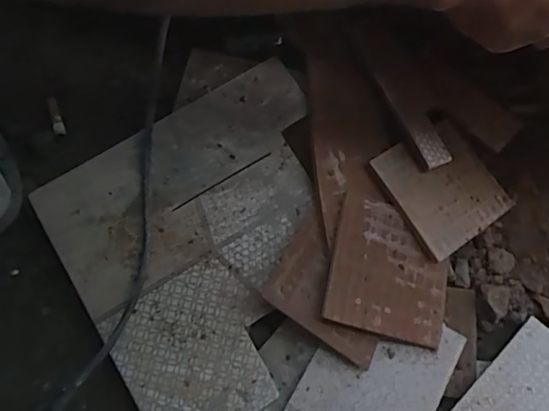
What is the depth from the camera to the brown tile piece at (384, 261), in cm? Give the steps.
Edge pixels: (390, 205), (359, 329)
True size across the line of sight ≈ 10.0 cm
Apparent size = √((390 - 359)² + (329 - 205)²) = 128 px
Focal length ≈ 490 px
Depth = focal length × true size / apparent size = 490 × 10.0 / 128 = 38.3 cm
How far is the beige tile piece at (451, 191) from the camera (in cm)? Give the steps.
Edge pixels: (399, 143), (471, 239)
True size across the line of sight ≈ 10.1 cm
Apparent size = √((471 - 399)² + (239 - 143)²) = 120 px
Depth = focal length × true size / apparent size = 490 × 10.1 / 120 = 41.2 cm
